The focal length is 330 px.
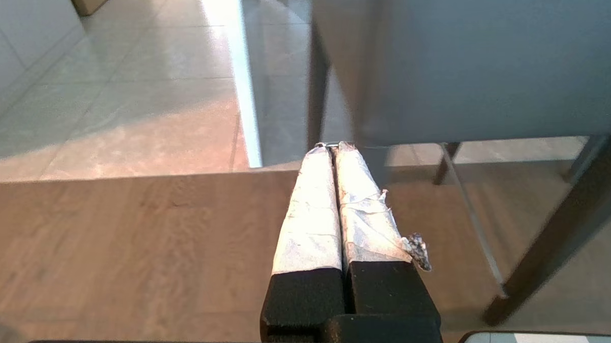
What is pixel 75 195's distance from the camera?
1.004 m

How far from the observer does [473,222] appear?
93.7 centimetres

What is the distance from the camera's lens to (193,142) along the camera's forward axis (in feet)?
3.885

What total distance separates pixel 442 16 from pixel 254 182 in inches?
33.52

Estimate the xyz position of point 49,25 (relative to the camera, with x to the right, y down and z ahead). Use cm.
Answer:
(-123.8, -70.8, 157.0)

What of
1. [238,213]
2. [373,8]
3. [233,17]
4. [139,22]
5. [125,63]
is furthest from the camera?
[139,22]

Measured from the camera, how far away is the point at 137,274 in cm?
82.2

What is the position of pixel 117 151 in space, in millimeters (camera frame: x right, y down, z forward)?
(-659, -69, 1142)

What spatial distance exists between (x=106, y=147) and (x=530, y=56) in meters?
1.260

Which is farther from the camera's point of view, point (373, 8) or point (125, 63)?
point (125, 63)

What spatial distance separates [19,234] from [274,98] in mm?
953

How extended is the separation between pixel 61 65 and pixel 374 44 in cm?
187.3

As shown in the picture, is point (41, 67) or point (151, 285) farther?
point (41, 67)

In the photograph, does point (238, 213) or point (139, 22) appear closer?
point (238, 213)

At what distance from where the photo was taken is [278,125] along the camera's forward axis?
1.245 meters

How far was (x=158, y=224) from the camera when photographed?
0.928 m

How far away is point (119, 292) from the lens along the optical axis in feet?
2.586

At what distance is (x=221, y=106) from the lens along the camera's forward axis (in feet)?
4.410

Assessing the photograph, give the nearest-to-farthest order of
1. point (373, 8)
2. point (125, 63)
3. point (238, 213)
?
point (373, 8), point (238, 213), point (125, 63)

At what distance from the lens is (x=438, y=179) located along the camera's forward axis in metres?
1.033

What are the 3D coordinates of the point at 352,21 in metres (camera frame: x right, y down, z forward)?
(0.043, -0.136, 0.299)

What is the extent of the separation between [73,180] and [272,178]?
64.7 centimetres

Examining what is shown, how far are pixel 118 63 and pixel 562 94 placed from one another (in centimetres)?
180.5
